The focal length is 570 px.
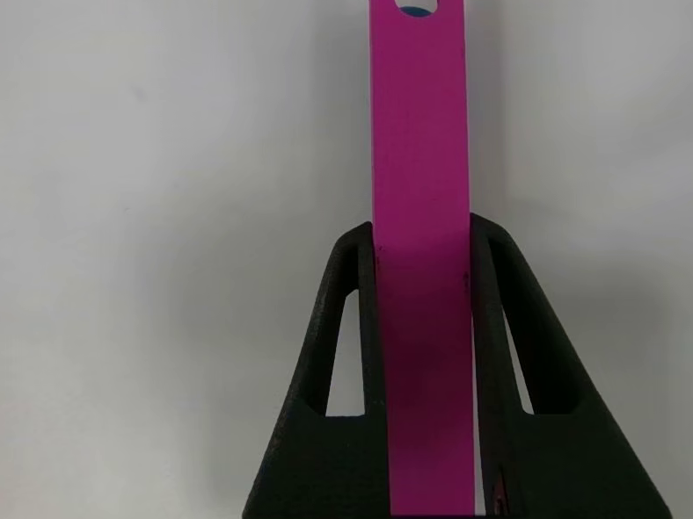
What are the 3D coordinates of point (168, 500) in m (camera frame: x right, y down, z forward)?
(-0.042, 0.057, 0.137)

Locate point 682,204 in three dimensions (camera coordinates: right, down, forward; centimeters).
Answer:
(7.9, -1.3, 13.1)

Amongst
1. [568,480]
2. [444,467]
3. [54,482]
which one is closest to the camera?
[568,480]

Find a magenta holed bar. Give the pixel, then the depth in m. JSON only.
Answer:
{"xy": [419, 162], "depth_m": 0.118}

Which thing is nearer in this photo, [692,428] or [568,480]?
[568,480]

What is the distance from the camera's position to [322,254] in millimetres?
138

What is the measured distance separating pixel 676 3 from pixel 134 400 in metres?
0.16

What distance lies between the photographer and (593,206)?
133 millimetres

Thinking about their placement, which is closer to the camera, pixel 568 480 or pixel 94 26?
pixel 568 480

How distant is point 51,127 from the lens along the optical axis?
148 millimetres

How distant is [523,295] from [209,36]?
10.0 centimetres

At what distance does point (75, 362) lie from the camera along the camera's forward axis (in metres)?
0.14

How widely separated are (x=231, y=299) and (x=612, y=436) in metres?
0.09

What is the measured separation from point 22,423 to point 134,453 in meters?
0.03

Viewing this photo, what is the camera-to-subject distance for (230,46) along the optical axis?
0.475ft

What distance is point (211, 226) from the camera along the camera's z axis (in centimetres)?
14.1

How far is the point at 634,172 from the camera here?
13.3cm

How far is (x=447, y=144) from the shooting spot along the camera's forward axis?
0.386 feet
